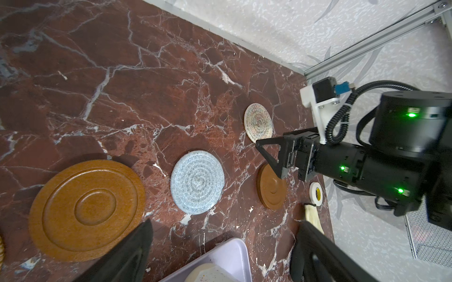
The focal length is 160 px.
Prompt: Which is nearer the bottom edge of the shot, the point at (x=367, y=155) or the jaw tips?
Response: the jaw tips

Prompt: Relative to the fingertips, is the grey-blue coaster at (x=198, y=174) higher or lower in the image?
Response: higher

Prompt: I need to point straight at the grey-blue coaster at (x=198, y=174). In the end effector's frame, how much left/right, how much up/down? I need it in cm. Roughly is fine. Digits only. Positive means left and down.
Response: +5, +9

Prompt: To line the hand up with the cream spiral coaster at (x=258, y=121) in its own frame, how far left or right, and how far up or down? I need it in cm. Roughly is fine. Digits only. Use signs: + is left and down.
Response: -9, +6

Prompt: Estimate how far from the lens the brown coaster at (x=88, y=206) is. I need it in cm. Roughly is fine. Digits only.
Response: 20

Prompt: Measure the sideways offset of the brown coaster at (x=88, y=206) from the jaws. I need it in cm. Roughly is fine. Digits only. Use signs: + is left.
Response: +17

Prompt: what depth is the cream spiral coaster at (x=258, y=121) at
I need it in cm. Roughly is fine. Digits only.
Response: 41

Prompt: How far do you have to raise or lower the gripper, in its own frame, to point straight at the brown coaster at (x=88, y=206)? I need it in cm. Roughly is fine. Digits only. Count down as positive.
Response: +7

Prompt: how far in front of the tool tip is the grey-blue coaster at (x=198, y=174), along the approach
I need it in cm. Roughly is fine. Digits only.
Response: 17

